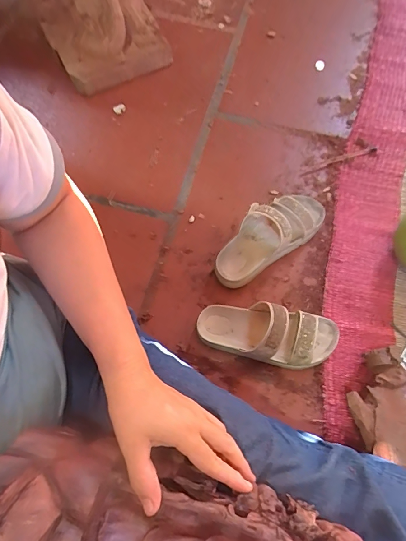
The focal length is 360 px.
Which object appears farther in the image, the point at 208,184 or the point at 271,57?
the point at 271,57

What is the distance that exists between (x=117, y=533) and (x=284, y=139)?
731mm

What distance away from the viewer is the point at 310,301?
60.7 centimetres

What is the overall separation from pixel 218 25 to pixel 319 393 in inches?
33.33

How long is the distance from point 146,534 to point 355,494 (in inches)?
8.54

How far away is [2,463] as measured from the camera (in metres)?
0.277

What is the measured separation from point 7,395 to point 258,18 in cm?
95.6

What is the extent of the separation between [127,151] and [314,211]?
0.394m

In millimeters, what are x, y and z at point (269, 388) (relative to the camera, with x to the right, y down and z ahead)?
(110, 194, 560)

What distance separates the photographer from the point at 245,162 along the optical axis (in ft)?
2.448

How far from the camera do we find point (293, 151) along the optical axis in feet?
2.473

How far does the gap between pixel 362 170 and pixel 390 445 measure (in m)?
0.512

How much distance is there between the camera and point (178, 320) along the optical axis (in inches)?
24.10

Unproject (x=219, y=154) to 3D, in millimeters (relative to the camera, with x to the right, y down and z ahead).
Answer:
(37, -233, 756)

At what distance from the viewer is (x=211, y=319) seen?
57.6 centimetres

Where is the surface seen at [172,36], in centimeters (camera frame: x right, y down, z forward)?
(-6.4, -52.1, 86.9)

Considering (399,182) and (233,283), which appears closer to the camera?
(233,283)

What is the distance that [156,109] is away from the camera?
78.8cm

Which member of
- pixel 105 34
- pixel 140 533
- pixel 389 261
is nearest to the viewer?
pixel 140 533

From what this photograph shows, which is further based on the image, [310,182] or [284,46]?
[284,46]

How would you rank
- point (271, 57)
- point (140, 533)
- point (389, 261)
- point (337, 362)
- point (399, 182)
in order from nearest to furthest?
point (140, 533) → point (337, 362) → point (389, 261) → point (399, 182) → point (271, 57)

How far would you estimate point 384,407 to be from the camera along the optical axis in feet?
1.504

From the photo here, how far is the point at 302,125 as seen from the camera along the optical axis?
0.764m
